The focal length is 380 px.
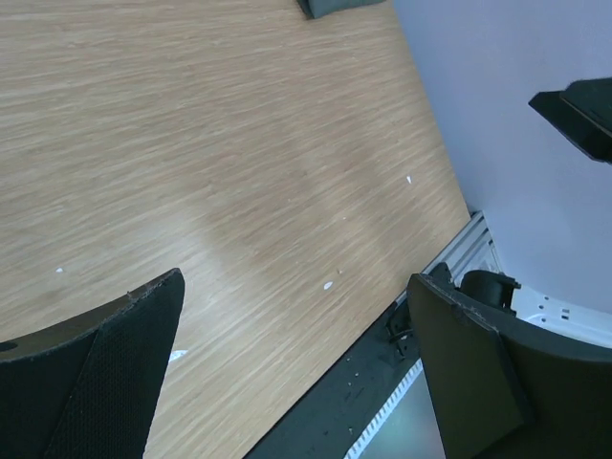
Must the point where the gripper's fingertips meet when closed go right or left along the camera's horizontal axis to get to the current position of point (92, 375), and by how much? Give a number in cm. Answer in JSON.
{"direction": "left", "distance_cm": 4.5}

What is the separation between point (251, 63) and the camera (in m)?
0.49

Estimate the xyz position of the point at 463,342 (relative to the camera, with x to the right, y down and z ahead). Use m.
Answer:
(0.042, 0.030, 0.099)

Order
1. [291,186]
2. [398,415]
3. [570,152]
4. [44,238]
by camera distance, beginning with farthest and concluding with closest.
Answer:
[570,152], [398,415], [291,186], [44,238]

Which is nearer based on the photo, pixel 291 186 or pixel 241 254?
pixel 241 254

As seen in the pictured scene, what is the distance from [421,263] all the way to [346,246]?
0.612 feet

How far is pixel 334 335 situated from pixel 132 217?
29.8 centimetres

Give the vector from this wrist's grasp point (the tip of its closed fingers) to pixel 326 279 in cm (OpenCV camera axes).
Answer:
(3.0, 4.8, 36.9)

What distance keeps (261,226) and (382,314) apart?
0.818ft

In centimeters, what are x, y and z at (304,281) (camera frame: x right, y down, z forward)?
(-0.3, 6.6, 49.3)

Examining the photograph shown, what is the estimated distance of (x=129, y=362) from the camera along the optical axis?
0.10 meters

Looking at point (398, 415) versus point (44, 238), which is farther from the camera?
point (398, 415)

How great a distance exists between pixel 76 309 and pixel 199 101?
254 mm

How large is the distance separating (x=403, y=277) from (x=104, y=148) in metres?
0.47

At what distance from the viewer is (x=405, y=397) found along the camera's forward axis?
587 mm

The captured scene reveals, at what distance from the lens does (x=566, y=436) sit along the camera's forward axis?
0.215 ft

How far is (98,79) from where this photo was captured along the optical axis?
1.196ft

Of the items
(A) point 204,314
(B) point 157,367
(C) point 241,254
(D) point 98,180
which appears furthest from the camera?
(C) point 241,254

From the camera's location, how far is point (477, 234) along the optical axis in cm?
80.0

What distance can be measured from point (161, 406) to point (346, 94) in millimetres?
498

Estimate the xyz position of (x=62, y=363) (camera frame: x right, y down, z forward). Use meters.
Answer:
(-0.048, 0.026, 0.072)

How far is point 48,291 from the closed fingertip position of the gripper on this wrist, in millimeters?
276

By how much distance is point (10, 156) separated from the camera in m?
0.31

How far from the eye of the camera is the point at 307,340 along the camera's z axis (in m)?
0.48

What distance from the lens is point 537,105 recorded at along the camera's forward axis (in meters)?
0.34

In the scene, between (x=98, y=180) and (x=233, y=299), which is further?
(x=233, y=299)

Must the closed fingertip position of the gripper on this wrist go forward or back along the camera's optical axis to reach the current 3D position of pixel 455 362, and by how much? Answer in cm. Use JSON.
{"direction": "back", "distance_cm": 4.5}
